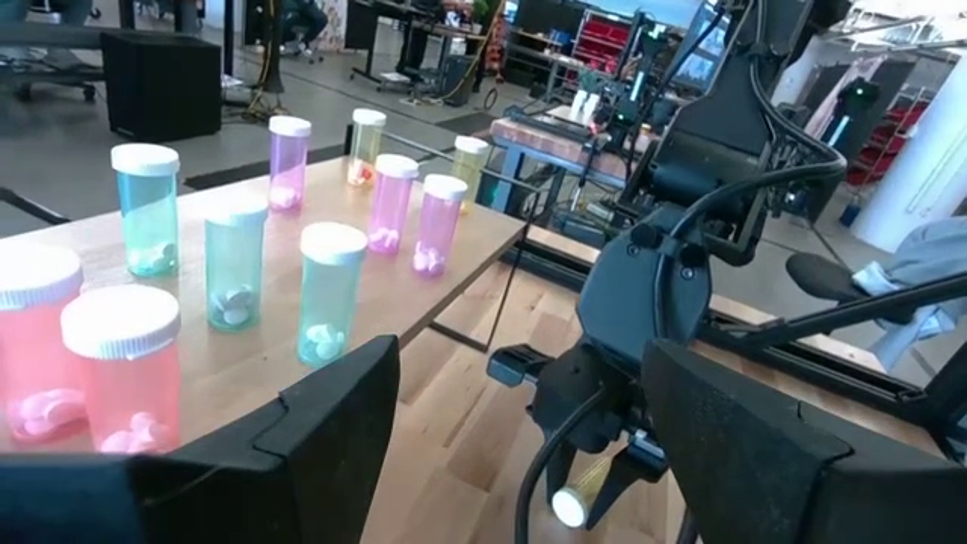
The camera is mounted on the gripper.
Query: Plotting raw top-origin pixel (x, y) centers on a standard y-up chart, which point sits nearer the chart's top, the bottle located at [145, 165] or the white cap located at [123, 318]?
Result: The white cap
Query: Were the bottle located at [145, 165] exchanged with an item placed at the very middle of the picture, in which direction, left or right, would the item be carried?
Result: Left
